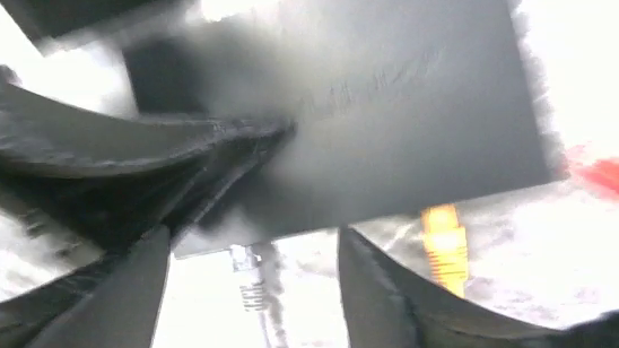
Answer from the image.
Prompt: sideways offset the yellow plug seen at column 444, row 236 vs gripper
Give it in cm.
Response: Right by 8.1 centimetres.

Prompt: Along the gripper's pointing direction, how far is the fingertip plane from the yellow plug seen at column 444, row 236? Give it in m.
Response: About 0.022 metres.

